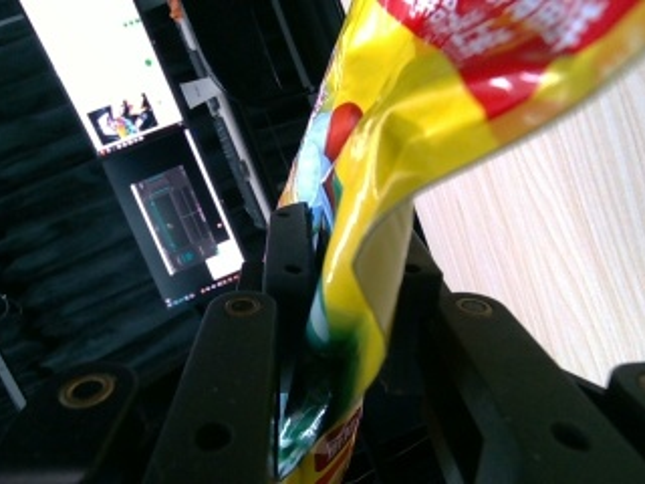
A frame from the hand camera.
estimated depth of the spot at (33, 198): 196 cm.
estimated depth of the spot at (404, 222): 7 cm.
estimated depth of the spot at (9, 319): 201 cm.
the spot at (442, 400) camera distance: 8 cm.
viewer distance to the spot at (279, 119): 192 cm.
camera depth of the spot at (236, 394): 6 cm.
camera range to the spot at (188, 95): 131 cm.
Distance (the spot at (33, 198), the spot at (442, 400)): 233 cm.
